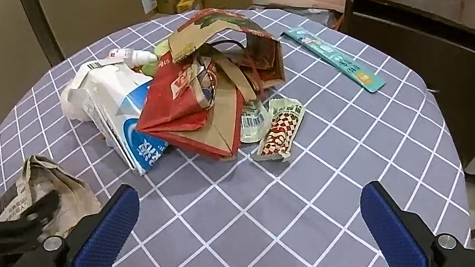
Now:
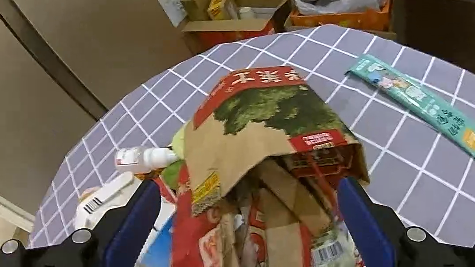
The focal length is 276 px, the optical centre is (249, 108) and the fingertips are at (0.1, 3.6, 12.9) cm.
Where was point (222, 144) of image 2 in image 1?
[198, 32]
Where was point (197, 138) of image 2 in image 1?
[180, 35]
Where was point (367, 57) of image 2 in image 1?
[298, 28]
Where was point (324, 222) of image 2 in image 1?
[253, 96]
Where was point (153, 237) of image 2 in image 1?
[134, 88]
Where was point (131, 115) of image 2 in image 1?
[116, 44]
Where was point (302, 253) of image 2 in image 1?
[236, 104]
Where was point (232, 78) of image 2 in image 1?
[208, 10]
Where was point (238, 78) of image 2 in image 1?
[212, 10]
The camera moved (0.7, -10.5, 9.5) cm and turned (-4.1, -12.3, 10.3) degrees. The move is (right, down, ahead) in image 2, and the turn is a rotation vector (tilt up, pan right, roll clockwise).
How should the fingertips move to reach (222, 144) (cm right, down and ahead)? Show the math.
Same point in image 1: (198, 32)
Lens distortion: small
Without the rotation = (198, 32) rotated by (4.1, 12.3, -10.3) degrees = (243, 17)
Parallax in y = 17 - 144 = -127 px
Pixels from centre = 17 - 108 = -91 px
Depth = (focal length * move down - pixels from centre * move ahead) / parallax = (276 * (-10.5) - (-91) * 9.5) / (-127) = (-2898 - (-864.5)) / (-127) = -2033.5 / (-127) = 16.0 cm
Right of the camera = (x - centre x) * depth / focal length = (222 - 249) * 16.0 / 276 = -1.6 cm
Down from the camera = (y - centre y) * depth / focal length = (144 - 108) * 16.0 / 276 = 2.1 cm
From the fingertips = (right, down, depth) - fingertips = (-1.6, 2.1, 16.0) - (0.1, 3.6, 12.9) = (-1.7, -1.5, 3.1) cm
If I closed now, would that point be between the fingertips? no
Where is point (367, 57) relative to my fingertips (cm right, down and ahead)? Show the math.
Same point in image 1: (298, 28)
Lens distortion: large, but it mostly cancels out here
Without the rotation = (298, 28) rotated by (4.1, 12.3, -10.3) degrees = (346, -13)
Parallax in y = -13 - 57 = -70 px
Pixels from centre = -13 - 108 = -121 px
Depth = (focal length * move down - pixels from centre * move ahead) / parallax = (276 * (-10.5) - (-121) * 9.5) / (-70) = (-2898 - (-1149.5)) / (-70) = -1748.5 / (-70) = 25.0 cm
Right of the camera: about 11.6 cm
Down from the camera: about -5.1 cm
From the fingertips = (right, down, depth) - fingertips = (11.6, -5.1, 25.0) - (0.1, 3.6, 12.9) = (11.5, -8.7, 12.1) cm
If I closed now, would that point be between the fingertips? no
